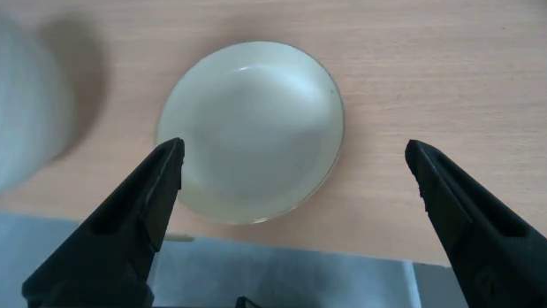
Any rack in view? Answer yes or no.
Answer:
no
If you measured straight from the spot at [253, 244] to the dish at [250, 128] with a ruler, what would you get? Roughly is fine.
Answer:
9 cm
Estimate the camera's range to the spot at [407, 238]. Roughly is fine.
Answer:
18 cm
